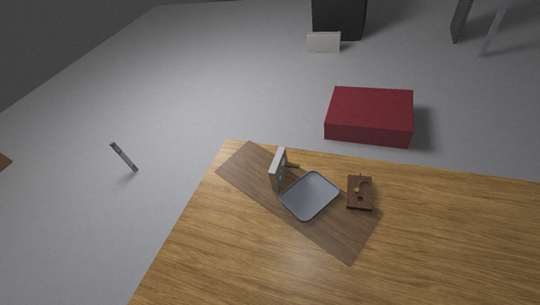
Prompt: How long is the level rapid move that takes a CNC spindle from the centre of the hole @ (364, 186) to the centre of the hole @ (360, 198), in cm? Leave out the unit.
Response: 5.7

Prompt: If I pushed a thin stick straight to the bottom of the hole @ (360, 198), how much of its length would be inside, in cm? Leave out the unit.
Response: 1.2

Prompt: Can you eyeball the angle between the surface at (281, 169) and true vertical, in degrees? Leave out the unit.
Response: 0

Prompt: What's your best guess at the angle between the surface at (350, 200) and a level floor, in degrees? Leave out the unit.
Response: 0

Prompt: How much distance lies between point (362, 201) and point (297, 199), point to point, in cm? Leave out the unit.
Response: 22.3

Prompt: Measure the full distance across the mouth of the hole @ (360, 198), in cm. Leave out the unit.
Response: 2.0

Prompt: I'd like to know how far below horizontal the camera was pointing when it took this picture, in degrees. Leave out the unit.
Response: 47

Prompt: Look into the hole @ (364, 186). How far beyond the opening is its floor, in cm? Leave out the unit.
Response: 0.6

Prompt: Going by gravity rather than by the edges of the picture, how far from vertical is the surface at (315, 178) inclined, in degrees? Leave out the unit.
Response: 90

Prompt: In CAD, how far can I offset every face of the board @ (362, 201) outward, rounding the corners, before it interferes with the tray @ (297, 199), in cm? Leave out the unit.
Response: 2.6

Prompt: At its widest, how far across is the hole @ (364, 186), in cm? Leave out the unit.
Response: 3.6

